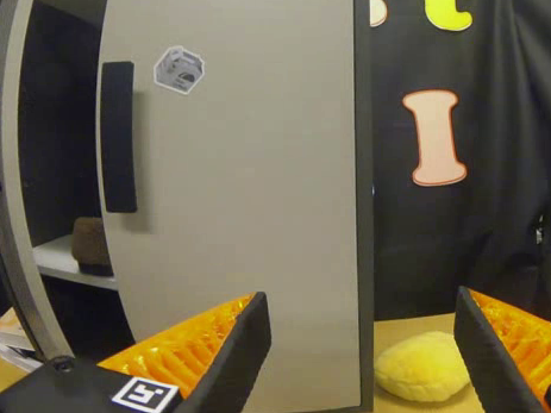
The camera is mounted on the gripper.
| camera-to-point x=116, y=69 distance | 27.4 cm |
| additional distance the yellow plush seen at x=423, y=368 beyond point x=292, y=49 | 22.6 cm |
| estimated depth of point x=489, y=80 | 102.7 cm |
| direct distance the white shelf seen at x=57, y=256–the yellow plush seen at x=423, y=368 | 59.0 cm |
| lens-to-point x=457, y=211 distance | 110.6 cm |
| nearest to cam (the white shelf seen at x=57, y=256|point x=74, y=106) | The white shelf seen at x=57, y=256 |
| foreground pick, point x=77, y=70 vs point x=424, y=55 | Point x=77, y=70 |
